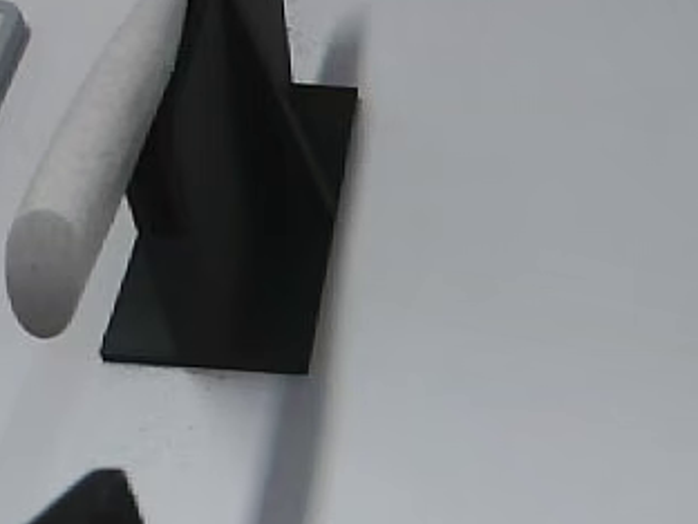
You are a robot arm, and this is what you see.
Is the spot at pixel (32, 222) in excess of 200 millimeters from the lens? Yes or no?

Yes.

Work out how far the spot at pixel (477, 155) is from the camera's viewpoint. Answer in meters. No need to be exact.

Estimated at 0.48 meters.

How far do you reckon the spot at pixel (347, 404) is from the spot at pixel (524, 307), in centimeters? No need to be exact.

Estimated: 8 centimeters.

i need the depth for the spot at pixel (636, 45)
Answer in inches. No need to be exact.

It's 21 inches away.

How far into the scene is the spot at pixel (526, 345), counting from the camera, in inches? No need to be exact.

Close to 16 inches.

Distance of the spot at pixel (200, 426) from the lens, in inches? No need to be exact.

16 inches.

